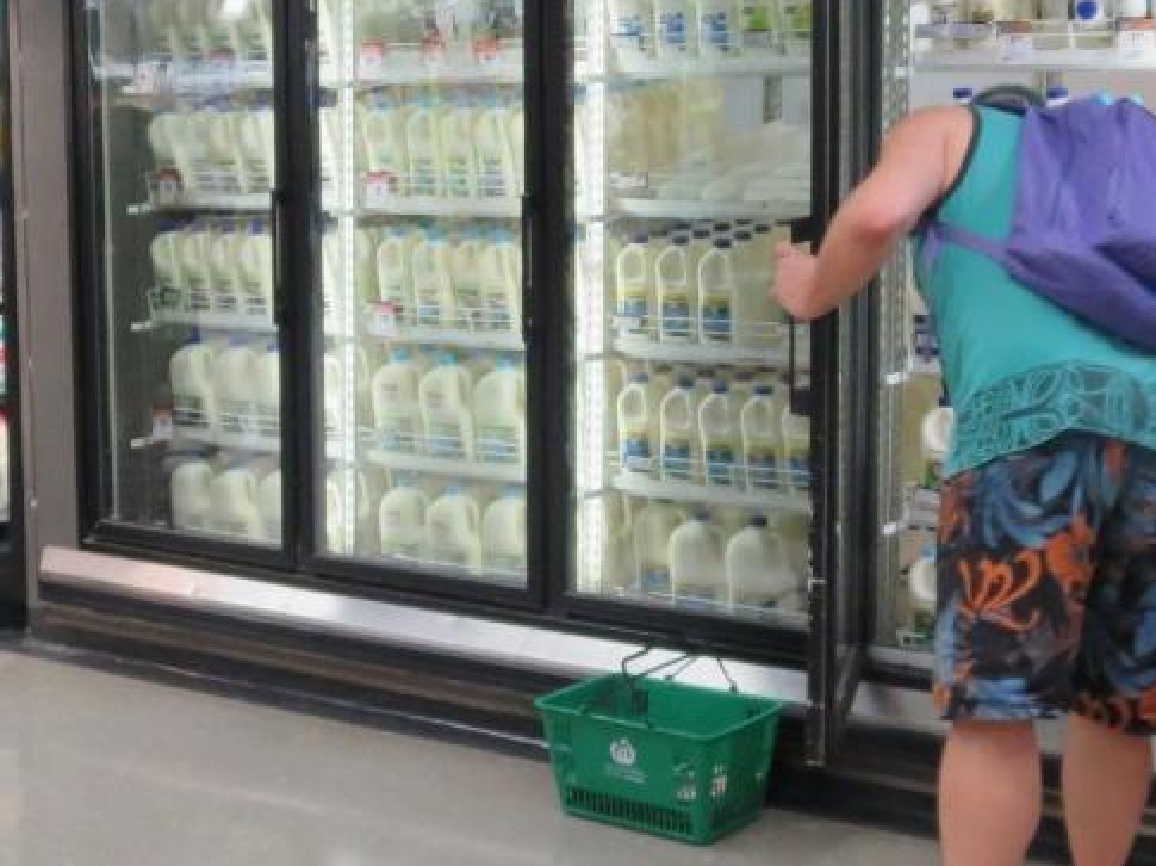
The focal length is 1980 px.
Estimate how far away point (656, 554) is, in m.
5.180
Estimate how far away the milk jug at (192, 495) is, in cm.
611.7
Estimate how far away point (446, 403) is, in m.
5.516
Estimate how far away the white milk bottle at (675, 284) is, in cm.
498.4
